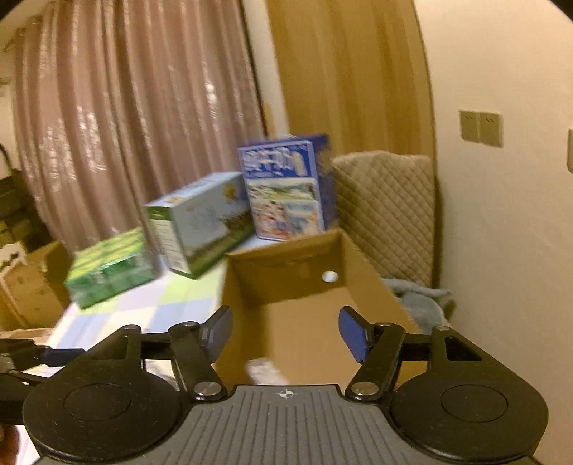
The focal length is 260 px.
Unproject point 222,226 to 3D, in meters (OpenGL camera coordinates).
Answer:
(-0.172, 0.059, -0.715)

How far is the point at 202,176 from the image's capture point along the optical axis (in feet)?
4.873

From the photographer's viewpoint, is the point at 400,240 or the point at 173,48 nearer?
the point at 400,240

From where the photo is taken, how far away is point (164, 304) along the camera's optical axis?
583 mm

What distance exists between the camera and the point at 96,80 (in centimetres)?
110.7

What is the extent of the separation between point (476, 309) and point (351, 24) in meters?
0.991

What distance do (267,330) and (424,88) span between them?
0.857 meters

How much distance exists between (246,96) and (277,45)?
84.1 centimetres

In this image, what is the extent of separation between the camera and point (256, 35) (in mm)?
1064

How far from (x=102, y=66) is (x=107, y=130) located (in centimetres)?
43.3

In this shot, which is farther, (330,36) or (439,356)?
(330,36)

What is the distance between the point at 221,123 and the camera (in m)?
1.360

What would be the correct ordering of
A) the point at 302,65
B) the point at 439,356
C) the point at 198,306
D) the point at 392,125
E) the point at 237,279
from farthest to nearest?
the point at 392,125 > the point at 302,65 > the point at 198,306 > the point at 237,279 > the point at 439,356

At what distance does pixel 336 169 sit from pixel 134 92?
132.9 cm

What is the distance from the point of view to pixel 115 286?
627 millimetres

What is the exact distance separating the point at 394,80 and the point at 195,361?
0.888 m

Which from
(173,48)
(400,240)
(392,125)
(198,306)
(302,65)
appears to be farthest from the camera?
(173,48)

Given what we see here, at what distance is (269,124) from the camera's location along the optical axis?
42.16 inches

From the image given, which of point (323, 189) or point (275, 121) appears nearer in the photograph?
point (323, 189)

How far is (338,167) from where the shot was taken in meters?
0.730

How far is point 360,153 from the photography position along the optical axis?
0.737 m

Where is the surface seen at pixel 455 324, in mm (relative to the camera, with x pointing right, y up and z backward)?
(652, -292, -856)

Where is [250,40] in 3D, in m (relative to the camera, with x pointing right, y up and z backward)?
(-0.200, 1.159, -1.156)
